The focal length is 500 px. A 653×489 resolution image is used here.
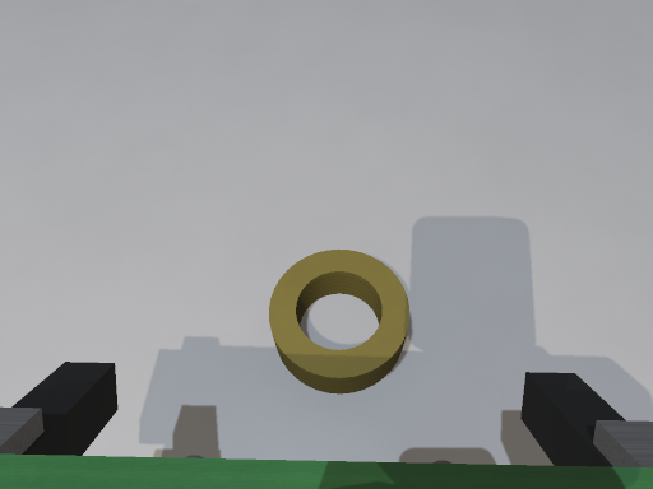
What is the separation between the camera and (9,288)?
0.217 m

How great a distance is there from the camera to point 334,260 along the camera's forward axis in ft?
0.647

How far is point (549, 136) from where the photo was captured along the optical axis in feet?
0.838

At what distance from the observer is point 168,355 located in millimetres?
198

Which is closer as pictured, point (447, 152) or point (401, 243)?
point (401, 243)

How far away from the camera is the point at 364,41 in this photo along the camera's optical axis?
0.302 metres

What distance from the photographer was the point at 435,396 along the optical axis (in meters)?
0.186

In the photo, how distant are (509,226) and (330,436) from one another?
0.398 ft

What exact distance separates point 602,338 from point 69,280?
0.728ft

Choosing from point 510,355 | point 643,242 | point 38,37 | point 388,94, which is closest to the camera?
point 510,355

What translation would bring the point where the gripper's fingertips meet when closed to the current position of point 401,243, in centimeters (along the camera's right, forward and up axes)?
(3.5, 9.4, 3.7)

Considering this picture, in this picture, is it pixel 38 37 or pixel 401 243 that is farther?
pixel 38 37

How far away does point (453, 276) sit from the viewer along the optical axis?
21.3cm

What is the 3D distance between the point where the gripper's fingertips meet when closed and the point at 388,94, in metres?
0.193

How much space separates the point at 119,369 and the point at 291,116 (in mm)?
152

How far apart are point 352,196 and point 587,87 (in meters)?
0.149

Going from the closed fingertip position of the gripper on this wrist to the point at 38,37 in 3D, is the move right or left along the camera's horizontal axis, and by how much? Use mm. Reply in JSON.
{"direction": "left", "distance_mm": 178}

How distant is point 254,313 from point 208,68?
162 mm

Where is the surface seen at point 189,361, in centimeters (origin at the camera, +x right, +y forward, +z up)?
(-5.4, 19.7, -4.6)

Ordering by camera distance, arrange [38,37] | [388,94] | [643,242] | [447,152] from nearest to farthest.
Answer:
[643,242] → [447,152] → [388,94] → [38,37]

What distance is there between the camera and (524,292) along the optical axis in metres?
0.208

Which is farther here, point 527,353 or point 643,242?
point 643,242

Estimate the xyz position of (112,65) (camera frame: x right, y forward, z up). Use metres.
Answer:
(-0.126, 0.297, 0.106)

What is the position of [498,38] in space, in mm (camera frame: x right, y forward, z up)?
(102, 299, 123)

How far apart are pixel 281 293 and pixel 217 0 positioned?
0.234m

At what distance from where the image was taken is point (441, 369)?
192 millimetres
